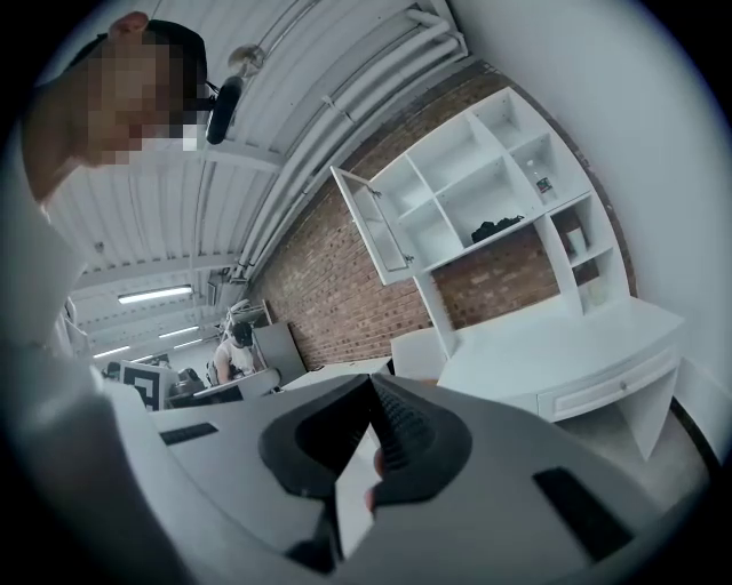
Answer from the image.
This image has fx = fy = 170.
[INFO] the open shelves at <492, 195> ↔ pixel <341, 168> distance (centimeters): 133.6
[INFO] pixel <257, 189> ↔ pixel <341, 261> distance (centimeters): 135.2
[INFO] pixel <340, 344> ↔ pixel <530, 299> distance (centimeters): 171.7
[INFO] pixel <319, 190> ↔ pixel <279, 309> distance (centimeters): 183.0
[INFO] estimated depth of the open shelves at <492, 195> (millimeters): 796
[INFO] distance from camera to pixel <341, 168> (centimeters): 145.4
